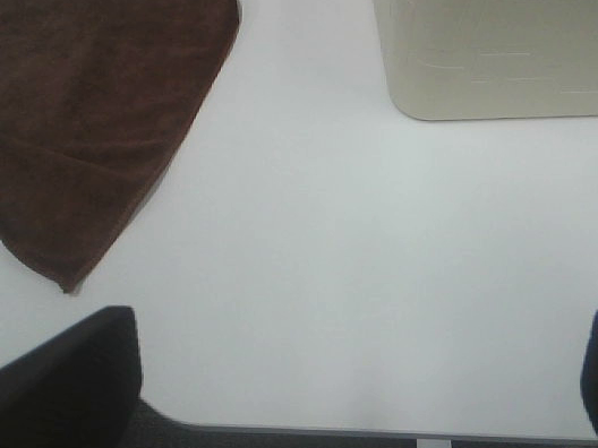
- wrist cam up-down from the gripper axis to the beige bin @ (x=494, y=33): 1.7 in up.
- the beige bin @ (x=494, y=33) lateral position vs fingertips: 3.6 in to the right.
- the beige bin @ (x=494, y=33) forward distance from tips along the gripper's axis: 11.2 in.
